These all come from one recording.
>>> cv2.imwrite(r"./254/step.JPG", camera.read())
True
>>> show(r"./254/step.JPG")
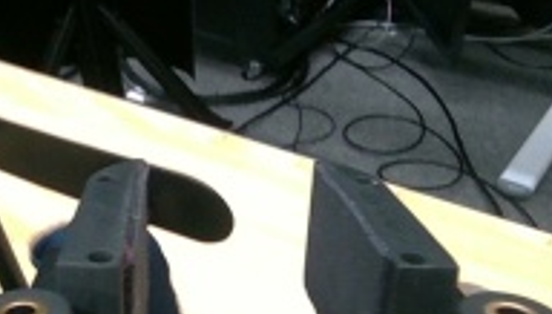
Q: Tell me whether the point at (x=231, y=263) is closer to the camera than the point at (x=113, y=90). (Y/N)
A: Y
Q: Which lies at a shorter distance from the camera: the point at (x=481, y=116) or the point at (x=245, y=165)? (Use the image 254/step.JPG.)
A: The point at (x=245, y=165) is closest.
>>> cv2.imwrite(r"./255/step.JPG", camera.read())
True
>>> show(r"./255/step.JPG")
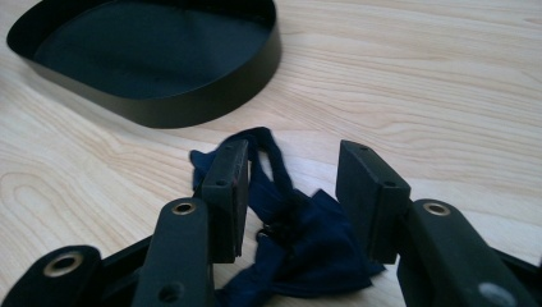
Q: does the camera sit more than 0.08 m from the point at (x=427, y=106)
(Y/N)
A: Y
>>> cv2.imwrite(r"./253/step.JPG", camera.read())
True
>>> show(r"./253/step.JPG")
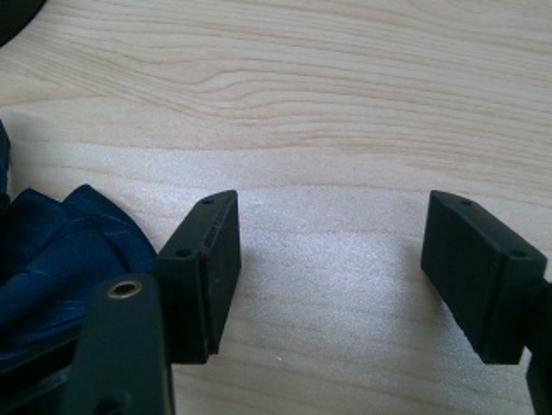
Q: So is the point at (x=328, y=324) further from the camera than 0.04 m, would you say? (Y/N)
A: Y
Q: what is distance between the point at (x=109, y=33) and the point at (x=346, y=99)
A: Roughly 0.11 m.
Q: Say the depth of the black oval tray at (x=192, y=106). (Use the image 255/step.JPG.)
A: Roughly 0.18 m.
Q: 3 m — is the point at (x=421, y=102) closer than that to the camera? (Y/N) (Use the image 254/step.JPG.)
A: Y
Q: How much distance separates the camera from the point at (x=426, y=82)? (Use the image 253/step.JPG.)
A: That's 0.14 m.
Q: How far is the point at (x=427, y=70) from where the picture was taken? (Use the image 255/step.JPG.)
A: About 0.19 m.
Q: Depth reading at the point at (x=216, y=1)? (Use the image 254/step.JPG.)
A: Roughly 1.62 m from the viewpoint.
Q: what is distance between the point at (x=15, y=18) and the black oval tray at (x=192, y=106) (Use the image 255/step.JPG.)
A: About 0.38 m apart.
